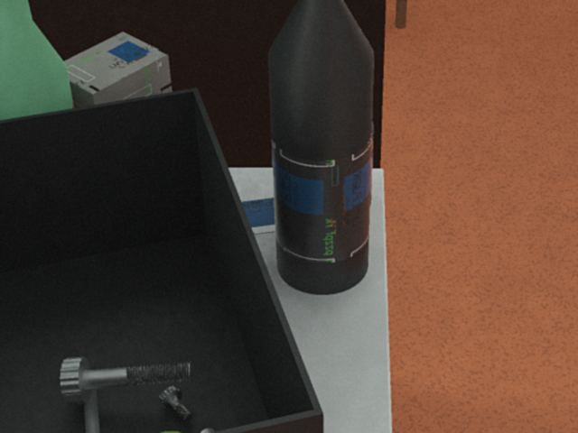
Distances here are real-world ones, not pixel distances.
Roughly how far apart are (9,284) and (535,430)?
41.80 inches

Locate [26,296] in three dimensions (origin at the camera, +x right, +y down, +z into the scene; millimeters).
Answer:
(-245, 75, 1046)

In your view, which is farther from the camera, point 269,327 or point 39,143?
point 39,143

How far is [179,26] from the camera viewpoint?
1492 millimetres

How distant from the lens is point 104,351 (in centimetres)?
98.8

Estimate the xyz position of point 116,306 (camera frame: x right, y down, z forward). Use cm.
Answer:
(-15.9, 8.3, 103.2)

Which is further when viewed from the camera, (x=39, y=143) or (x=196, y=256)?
(x=196, y=256)

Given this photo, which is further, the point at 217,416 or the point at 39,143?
the point at 39,143

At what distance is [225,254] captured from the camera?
999mm

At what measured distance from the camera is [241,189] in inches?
46.03

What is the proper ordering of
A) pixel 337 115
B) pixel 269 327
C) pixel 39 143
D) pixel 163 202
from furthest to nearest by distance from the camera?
pixel 163 202 > pixel 39 143 > pixel 337 115 > pixel 269 327

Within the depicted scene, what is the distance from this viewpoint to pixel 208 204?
1052mm

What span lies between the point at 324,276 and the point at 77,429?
0.861 ft

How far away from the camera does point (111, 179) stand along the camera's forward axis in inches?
40.95

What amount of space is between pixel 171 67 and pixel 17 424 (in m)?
0.72

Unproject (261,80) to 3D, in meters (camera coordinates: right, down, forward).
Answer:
(-0.038, -0.187, 1.540)

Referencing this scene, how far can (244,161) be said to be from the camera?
1.63 metres

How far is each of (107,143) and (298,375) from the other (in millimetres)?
364

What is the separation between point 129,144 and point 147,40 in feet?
1.70

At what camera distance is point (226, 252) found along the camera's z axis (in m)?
0.99

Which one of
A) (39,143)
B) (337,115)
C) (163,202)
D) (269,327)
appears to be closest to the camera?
(269,327)

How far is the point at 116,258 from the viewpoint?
1.08m

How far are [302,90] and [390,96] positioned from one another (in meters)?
1.74
